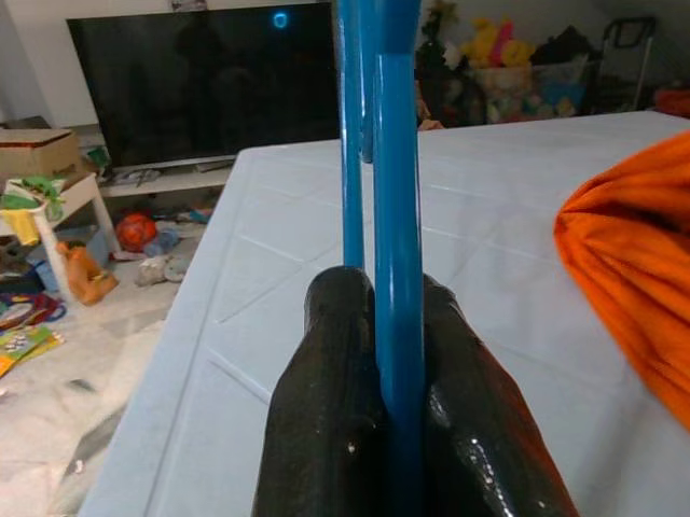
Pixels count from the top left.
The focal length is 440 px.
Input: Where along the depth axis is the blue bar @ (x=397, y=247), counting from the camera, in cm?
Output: 6.3 centimetres
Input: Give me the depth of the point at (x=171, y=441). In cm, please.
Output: 19.1 centimetres
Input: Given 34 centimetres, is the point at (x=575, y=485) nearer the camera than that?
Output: yep
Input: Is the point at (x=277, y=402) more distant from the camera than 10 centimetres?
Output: nope
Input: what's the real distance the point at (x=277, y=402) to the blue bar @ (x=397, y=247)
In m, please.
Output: 0.028 metres
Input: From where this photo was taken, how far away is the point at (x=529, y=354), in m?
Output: 0.231 metres
